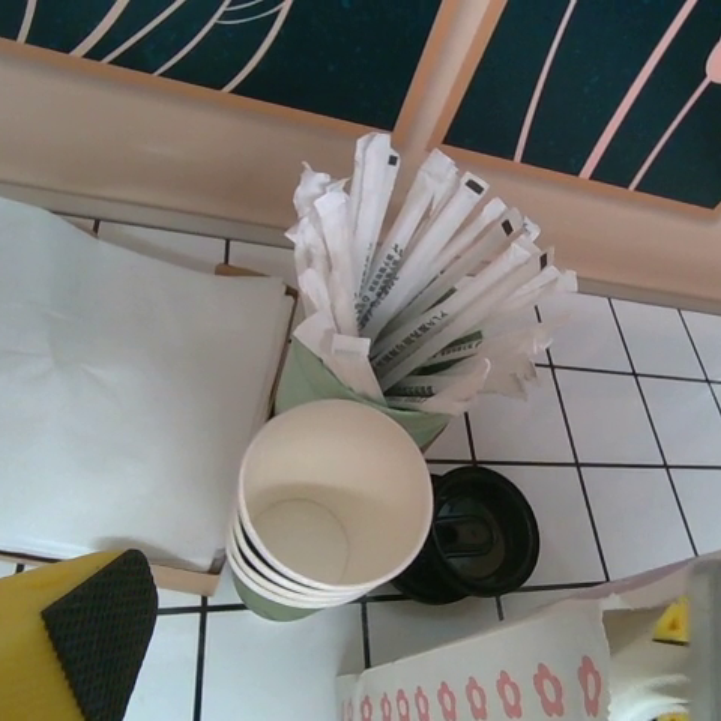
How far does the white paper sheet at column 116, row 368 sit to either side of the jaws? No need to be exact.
0.20 m left.
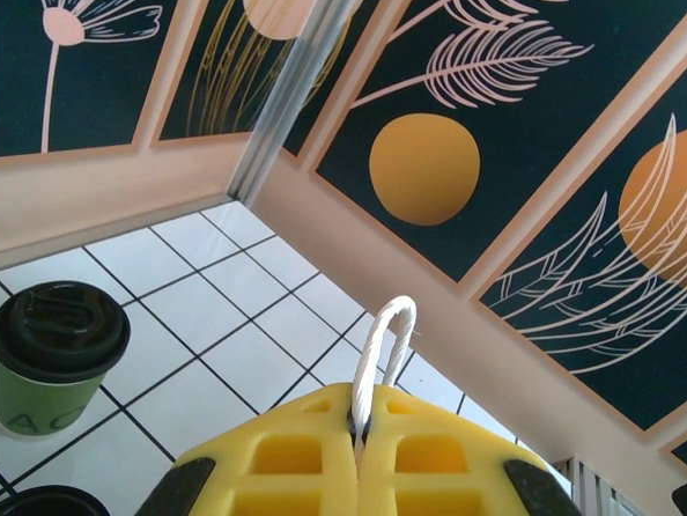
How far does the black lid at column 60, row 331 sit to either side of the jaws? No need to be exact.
0.21 m left.
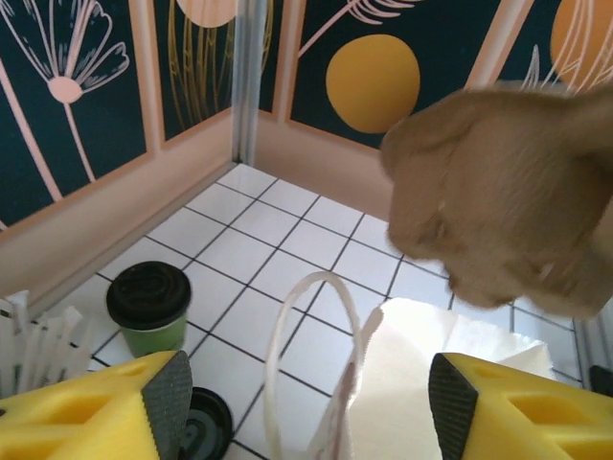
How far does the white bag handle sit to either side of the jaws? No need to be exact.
0.04 m left.
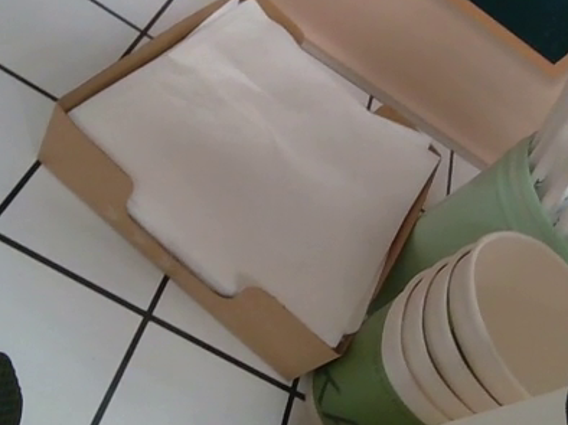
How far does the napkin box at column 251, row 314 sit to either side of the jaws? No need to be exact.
0.02 m left.
